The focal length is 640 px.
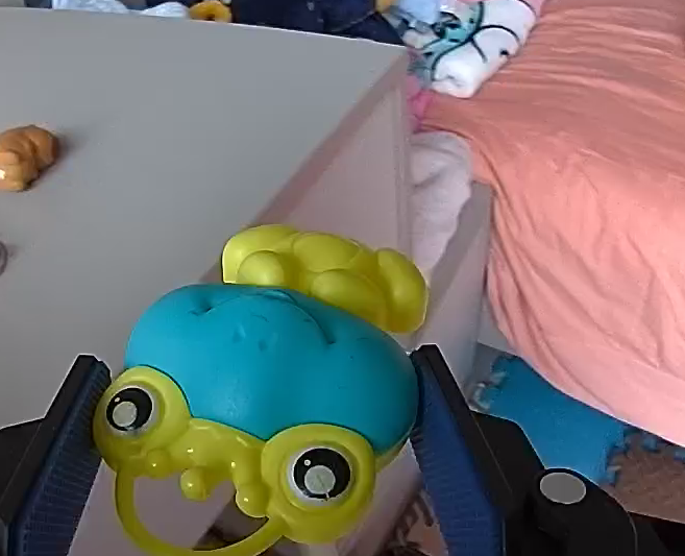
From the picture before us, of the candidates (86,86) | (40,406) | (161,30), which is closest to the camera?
(40,406)

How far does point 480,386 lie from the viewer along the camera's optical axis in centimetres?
108.3

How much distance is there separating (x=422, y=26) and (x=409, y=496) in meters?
0.672

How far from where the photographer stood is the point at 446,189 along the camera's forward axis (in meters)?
0.737

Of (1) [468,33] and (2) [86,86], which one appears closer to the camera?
(2) [86,86]

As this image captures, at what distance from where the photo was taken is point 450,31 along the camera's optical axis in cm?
84.9

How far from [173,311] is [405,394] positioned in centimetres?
4.4

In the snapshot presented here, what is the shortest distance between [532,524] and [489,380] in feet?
3.440

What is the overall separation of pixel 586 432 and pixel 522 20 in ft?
2.200

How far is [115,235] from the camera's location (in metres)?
0.302

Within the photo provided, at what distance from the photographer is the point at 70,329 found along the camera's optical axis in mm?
262

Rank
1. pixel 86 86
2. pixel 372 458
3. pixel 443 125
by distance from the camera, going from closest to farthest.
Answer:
1. pixel 372 458
2. pixel 86 86
3. pixel 443 125

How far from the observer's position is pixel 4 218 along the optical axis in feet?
1.043

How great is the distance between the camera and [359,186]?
0.402 meters

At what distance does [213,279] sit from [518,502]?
0.722ft

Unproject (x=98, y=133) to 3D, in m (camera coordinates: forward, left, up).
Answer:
(0.368, 0.150, 0.088)

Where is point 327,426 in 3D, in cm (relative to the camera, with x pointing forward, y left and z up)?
(10.4, 0.2, -2.4)

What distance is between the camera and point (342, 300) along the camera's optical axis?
0.414 feet

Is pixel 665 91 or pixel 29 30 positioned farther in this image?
pixel 665 91

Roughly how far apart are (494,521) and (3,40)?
1.970 ft

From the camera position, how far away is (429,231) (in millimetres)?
707

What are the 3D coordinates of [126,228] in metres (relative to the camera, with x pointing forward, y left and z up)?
(0.304, 0.106, 0.023)

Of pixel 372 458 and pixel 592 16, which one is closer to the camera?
pixel 372 458
